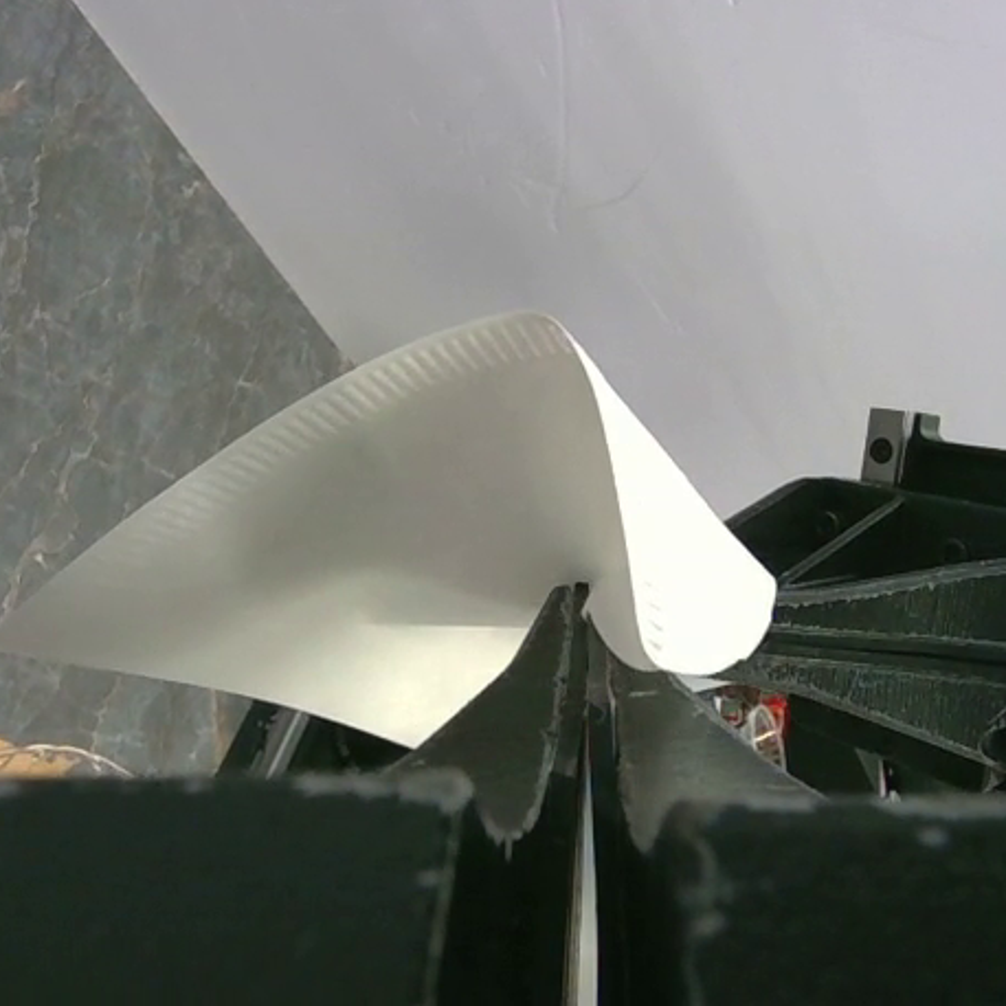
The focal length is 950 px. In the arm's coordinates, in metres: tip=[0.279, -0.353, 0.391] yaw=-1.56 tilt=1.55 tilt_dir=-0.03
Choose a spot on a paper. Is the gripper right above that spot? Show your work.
Paper: pixel (321, 583)
Where the gripper would land: (339, 676)
Error right in the picture ≈ -0.013 m
Error up in the picture ≈ 0.011 m
Picture right, in the arm's axes = (cos(yaw), sin(yaw)) = (cos(-1.56), sin(-1.56)) = (0.011, -1.000)
Picture up, in the arm's axes = (-sin(yaw), cos(yaw)) = (1.000, 0.011)
Move = error right × picture right + error up × picture up = -0.013 × (0.011, -1.000) + 0.011 × (1.000, 0.011) = (0.011, 0.013) m
Target = tip + move = (0.279, -0.353) + (0.011, 0.013) = (0.290, -0.340) m
Length of the move = √(0.011² + 0.013²) = 0.017 m
Lined up (within 0.02 m)? 0.017 < 0.02, so yes
